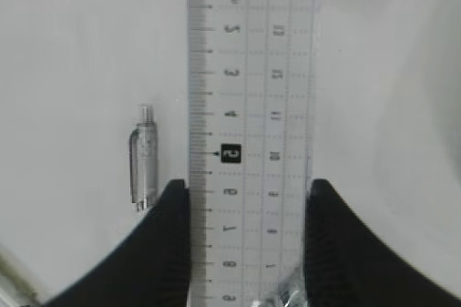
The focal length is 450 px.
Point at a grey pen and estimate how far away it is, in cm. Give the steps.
Pixel: (144, 136)
Endpoints: (129, 158), (157, 157)
Size in the image = √((157 - 129)² + (158 - 157)²) = 28 px
Actual size ≈ 1.6 cm
Depth = focal length × actual size / size in the image = 450 × 1.6 / 28 = 25.7 cm
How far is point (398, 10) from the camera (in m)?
0.273
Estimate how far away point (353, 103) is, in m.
0.275
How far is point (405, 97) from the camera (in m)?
0.274
